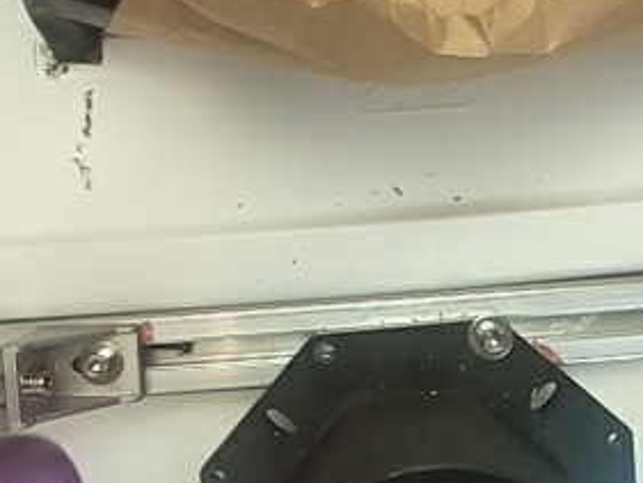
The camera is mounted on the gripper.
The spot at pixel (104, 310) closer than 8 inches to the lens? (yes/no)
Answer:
No
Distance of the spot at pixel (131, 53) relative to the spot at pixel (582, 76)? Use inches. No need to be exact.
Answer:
Approximately 7 inches
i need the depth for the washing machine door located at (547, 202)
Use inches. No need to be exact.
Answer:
I don't see any washing machine door in this image.
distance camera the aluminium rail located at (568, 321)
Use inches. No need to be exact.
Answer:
Approximately 11 inches
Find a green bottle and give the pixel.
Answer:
I can't answer that: there isn't a green bottle in the photo.
